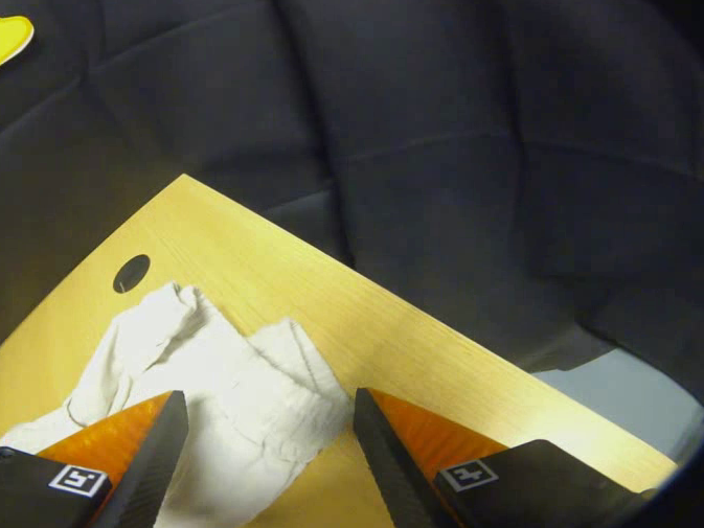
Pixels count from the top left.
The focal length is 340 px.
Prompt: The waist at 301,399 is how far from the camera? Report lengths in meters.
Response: 0.145 m

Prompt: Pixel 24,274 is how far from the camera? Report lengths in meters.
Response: 0.262 m

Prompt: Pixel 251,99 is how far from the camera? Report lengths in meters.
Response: 0.361 m

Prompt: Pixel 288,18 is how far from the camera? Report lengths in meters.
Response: 0.298 m

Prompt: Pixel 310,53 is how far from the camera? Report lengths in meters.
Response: 0.338 m

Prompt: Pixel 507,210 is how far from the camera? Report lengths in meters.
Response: 0.467 m

